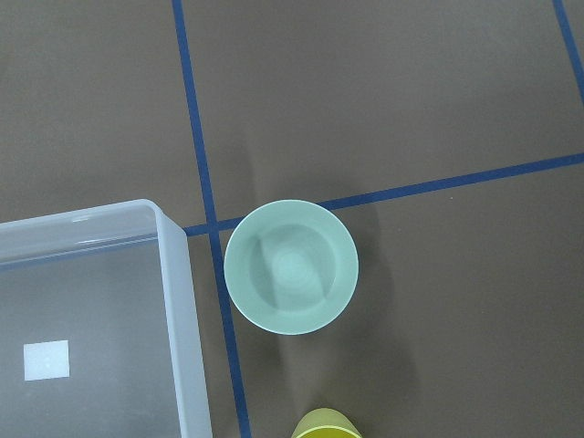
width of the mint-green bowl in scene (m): 0.12
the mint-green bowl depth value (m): 0.42
